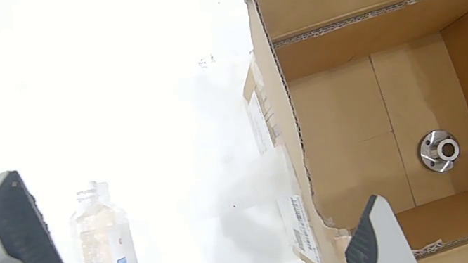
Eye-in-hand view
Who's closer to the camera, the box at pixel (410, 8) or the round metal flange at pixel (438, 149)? The nearer one is the box.
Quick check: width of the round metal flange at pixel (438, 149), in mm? Probably around 48 millimeters.
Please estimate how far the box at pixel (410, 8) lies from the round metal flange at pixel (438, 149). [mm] It's about 203 millimeters.
